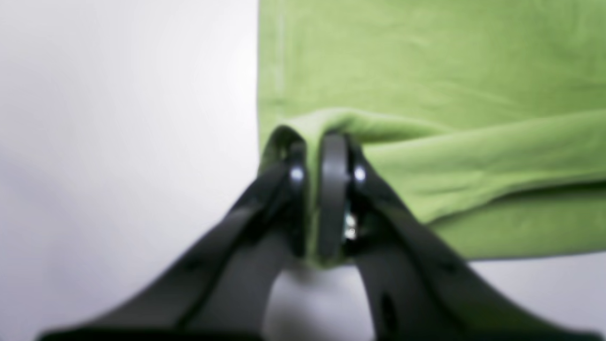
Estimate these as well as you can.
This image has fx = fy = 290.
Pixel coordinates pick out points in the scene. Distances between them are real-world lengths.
[INFO] measured distance pixel x=213, y=17 to pixel x=604, y=226: 30 cm.
[INFO] range pixel x=356, y=103 to pixel x=561, y=298: 20 cm.
[INFO] range to pixel x=393, y=53: 21 cm.
[INFO] line length pixel x=36, y=230 to pixel x=340, y=74: 25 cm.
[INFO] distance from camera to pixel x=604, y=226: 18 cm.
[INFO] pixel x=36, y=230 distance to camera: 22 cm.
[INFO] pixel x=356, y=103 distance from lens: 20 cm.
